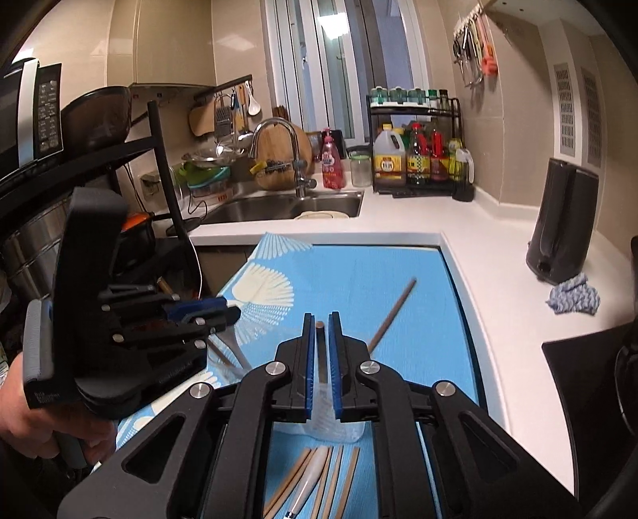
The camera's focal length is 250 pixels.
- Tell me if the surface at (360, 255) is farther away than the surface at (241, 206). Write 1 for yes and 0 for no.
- 0
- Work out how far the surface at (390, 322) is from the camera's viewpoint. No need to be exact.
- ~0.40 metres
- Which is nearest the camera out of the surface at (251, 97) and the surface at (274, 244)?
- the surface at (274, 244)
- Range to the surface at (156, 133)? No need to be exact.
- ~0.56 metres
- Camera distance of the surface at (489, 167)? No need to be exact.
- ~0.62 metres
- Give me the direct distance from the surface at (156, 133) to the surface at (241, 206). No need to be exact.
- ~0.61 metres
